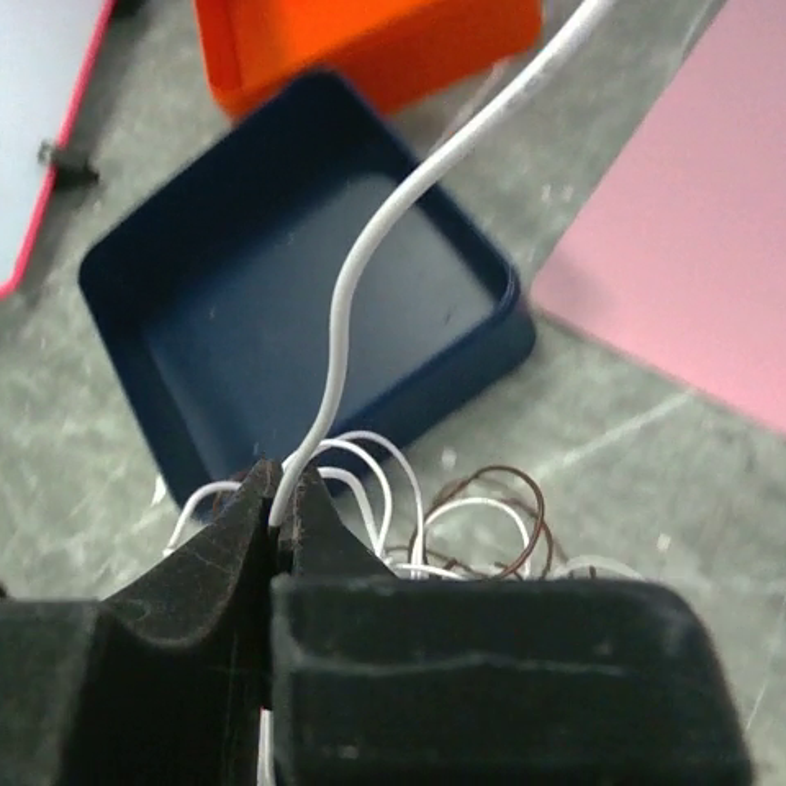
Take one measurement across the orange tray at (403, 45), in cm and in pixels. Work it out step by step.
True size ≈ 17.2 cm
Edge pixels: (205, 58), (498, 58)
Size in pixels = 498 - 205 = 293 px
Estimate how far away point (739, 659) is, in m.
0.269
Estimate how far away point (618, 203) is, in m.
0.341
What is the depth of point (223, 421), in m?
0.397
